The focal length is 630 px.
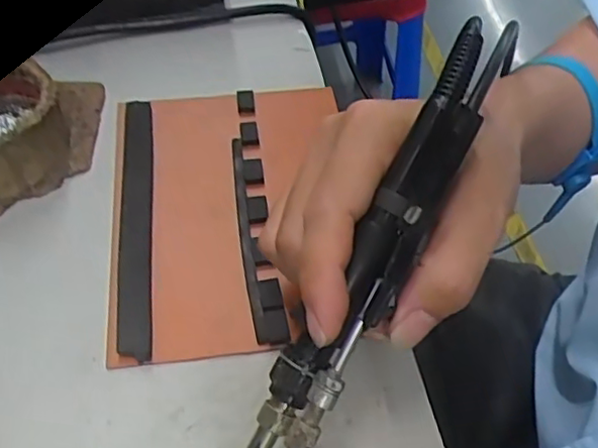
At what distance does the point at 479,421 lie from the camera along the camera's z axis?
46.5cm

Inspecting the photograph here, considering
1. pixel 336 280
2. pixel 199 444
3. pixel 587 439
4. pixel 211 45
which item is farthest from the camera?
pixel 211 45

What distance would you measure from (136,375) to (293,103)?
185mm

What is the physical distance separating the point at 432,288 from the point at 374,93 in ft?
4.207

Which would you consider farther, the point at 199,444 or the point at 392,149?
the point at 199,444

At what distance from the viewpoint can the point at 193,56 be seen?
1.432 feet

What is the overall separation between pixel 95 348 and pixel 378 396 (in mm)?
129

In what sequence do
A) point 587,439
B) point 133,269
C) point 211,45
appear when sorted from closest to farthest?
point 133,269
point 587,439
point 211,45

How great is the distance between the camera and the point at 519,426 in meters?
0.457

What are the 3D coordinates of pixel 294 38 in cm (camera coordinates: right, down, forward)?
(-0.3, -12.5, 42.8)

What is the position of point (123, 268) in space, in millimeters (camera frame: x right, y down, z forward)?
(-84, 21, 304)

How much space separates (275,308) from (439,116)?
121 millimetres

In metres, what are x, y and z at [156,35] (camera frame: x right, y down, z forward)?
(-0.096, -0.126, 0.425)

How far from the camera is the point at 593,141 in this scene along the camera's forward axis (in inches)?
14.18

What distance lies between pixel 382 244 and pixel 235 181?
0.440 ft

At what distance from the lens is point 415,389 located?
11.06 inches

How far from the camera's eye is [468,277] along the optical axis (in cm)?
22.8

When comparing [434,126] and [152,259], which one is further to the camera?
[152,259]

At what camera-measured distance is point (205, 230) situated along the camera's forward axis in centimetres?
32.5

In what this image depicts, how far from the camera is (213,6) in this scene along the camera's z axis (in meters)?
0.424

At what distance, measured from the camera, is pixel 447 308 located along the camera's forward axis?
0.231 metres

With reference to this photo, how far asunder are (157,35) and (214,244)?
18.0 centimetres

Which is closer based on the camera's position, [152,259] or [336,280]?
[336,280]
